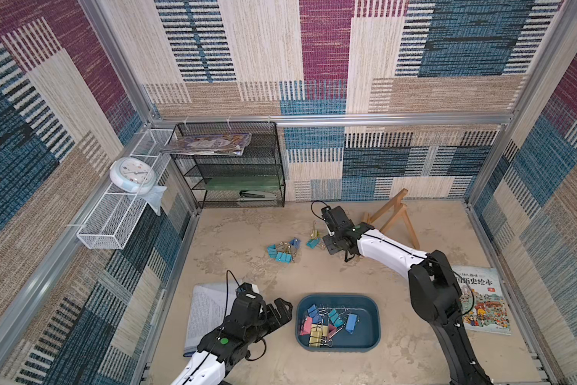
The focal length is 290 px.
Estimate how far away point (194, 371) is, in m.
0.525
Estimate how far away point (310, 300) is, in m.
0.906
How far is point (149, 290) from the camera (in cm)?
93.9
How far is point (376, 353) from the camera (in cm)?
83.7
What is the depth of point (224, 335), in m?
0.606
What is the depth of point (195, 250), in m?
1.089
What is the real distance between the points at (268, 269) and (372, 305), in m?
0.388
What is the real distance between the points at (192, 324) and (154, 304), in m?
0.182
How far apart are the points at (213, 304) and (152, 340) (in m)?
0.222
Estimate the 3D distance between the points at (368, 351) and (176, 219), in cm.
85.8
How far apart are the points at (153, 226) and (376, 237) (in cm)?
75.0
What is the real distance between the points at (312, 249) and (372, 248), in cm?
42.0
